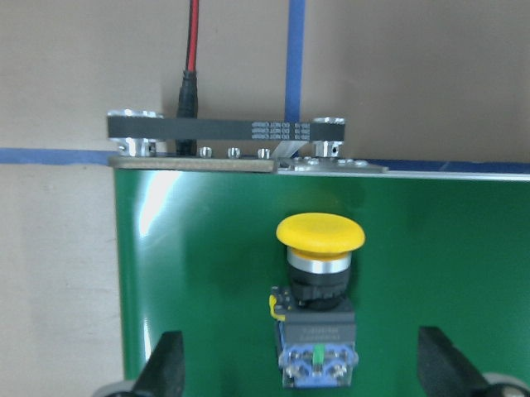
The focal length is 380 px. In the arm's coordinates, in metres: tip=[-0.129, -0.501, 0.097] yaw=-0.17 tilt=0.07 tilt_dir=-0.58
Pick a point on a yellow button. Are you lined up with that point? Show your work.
Yellow button: at (320, 233)
Where the gripper would land: (292, 320)
Offset right in the picture ≈ 0.015 m
Offset up in the picture ≈ 0.039 m
Picture right, in the arm's axes = (cos(yaw), sin(yaw)) = (cos(-0.17), sin(-0.17)) = (0.986, -0.169)
Picture up, in the arm's axes = (-sin(yaw), cos(yaw)) = (0.169, 0.986)
Move = offset right * picture right + offset up * picture up = 0.015 * (0.986, -0.169) + 0.039 * (0.169, 0.986) = (0.021, 0.036) m
Goal = tip + move = (-0.129, -0.501) + (0.021, 0.036) = (-0.108, -0.465) m
Distance to move = sqrt(0.021^2 + 0.036^2) = 0.042 m
Lined up (within 0.02 m)? 0.042 >= 0.02, so no
